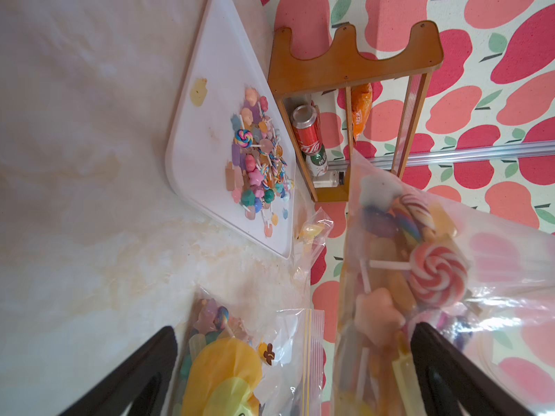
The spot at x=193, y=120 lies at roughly 9.7 inches from the camera.
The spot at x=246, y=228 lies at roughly 14.0 inches from the camera.
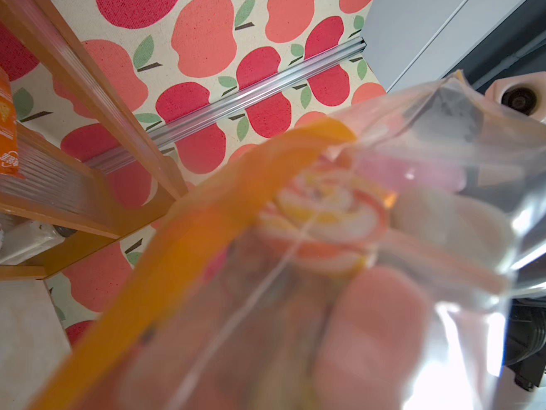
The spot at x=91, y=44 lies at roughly 16.6 inches from the camera.
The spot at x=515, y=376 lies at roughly 10.3 inches from the camera.
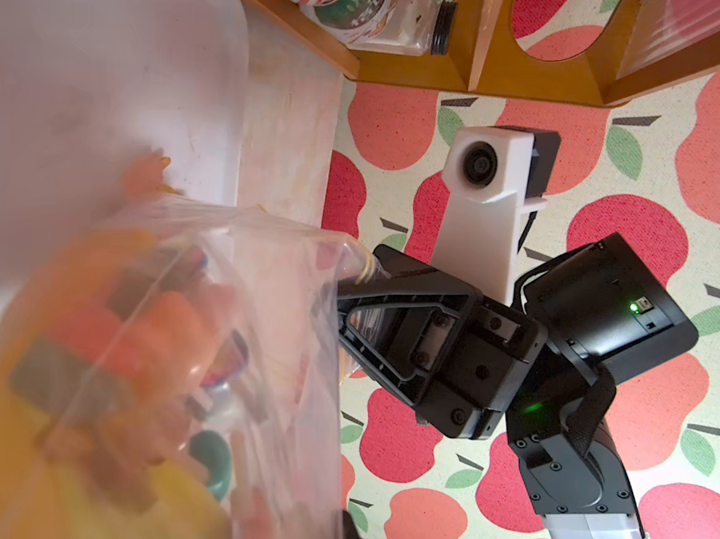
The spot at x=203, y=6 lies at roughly 9.3 inches from the camera.
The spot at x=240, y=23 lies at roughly 10.5 inches from the camera.
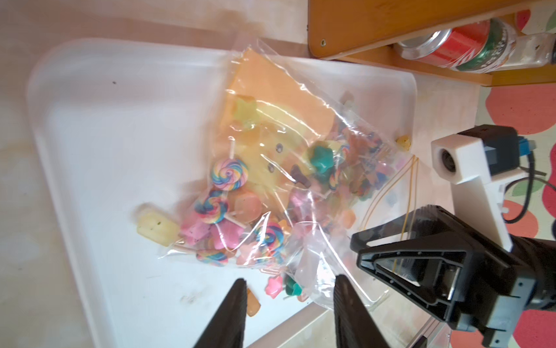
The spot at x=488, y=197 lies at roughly 6.1 inches from the camera.
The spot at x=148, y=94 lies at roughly 5.6 inches from the camera.
